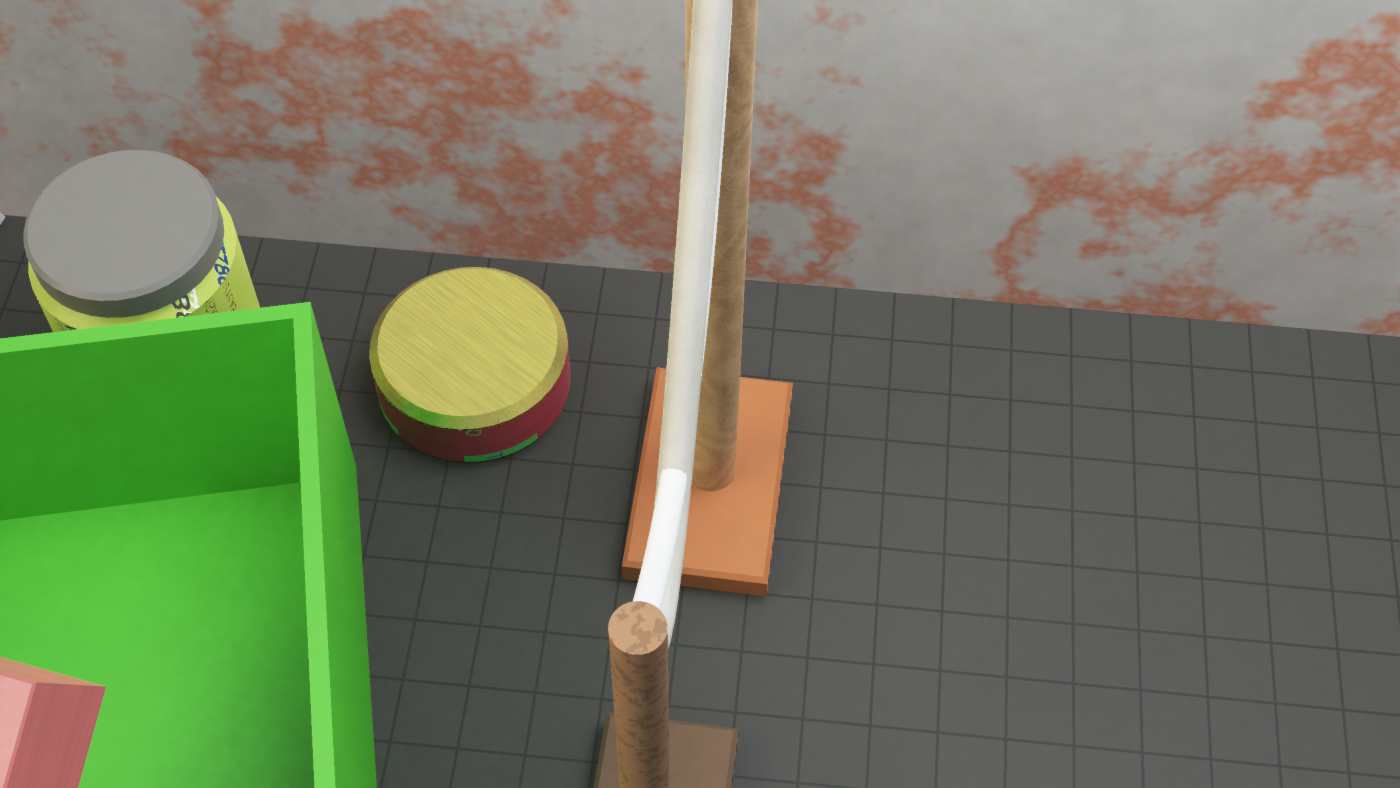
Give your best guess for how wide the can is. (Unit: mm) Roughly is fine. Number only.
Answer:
83
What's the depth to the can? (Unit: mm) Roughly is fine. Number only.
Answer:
799
